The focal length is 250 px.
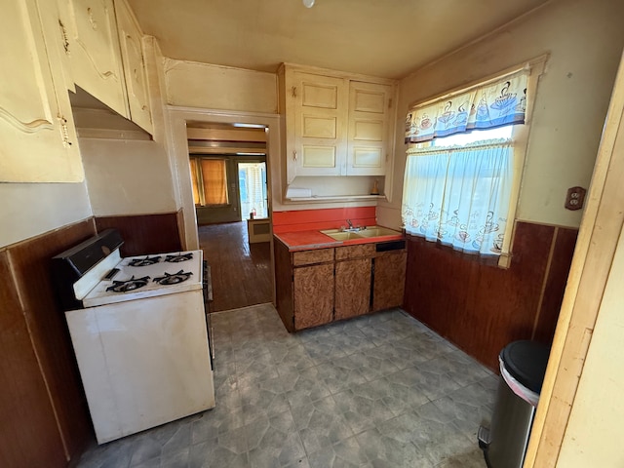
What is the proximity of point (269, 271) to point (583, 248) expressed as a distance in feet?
11.6

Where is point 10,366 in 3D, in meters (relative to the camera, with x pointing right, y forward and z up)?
(-1.14, 0.95, -0.50)

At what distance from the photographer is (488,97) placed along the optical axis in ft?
5.51

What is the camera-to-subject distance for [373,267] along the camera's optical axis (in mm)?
2471

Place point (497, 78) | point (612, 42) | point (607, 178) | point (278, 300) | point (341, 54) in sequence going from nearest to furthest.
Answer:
point (607, 178) < point (612, 42) < point (497, 78) < point (341, 54) < point (278, 300)

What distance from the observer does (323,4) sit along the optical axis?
139 cm

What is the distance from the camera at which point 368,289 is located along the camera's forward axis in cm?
250

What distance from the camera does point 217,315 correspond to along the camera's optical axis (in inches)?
106

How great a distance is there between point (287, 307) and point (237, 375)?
0.72 m

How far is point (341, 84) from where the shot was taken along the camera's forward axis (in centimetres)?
229

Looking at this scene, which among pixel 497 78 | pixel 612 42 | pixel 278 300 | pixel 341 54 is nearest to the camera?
pixel 612 42

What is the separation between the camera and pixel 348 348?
7.11ft

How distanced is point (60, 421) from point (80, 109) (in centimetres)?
153

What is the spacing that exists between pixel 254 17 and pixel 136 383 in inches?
87.5

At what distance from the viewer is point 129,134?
5.87 ft

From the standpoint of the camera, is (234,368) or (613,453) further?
(234,368)

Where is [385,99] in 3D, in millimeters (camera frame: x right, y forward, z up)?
(727, 2475, 1325)

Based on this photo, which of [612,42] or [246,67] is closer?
[612,42]

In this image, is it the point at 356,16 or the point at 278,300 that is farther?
the point at 278,300

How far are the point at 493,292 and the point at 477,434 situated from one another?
35.7 inches

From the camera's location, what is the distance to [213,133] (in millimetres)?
4707

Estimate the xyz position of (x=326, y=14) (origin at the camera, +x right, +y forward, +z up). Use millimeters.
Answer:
(83, 1474, 1294)

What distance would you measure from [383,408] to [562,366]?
3.86 ft
